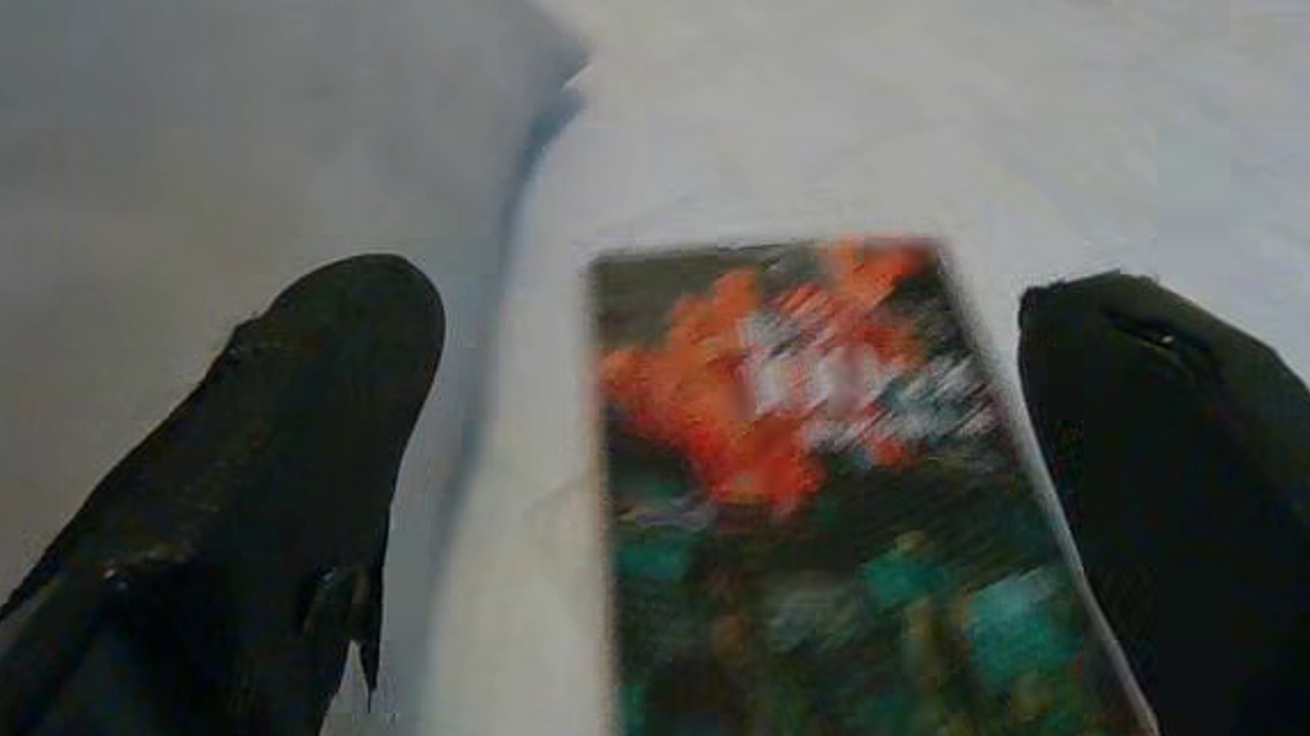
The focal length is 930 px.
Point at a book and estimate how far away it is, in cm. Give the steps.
Location: (828, 488)
Edges: (609, 533), (1045, 508)
Apparent span = sqrt((1045 - 609)**2 + (533 - 508)**2) = 437 px
True span ~ 13.4 cm
Distance = focal length * true span / apparent span = 930 * 13.4 / 437 = 28.5 cm
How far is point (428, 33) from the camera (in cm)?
26.9
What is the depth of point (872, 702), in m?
0.239
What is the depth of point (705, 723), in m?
0.231
